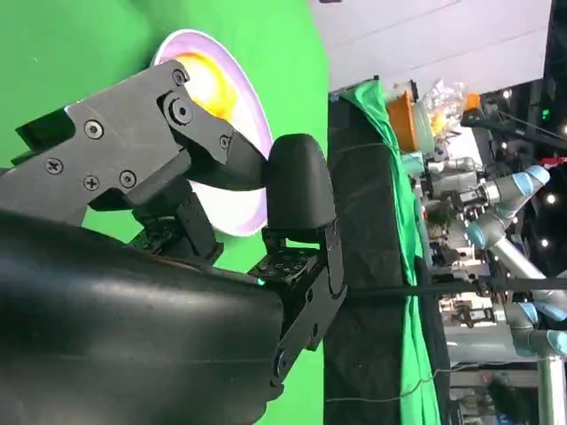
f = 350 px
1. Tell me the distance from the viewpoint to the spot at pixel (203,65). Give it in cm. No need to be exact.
37 cm.
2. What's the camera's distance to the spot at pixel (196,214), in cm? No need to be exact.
13 cm.
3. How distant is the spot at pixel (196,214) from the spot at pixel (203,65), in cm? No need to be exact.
29 cm.
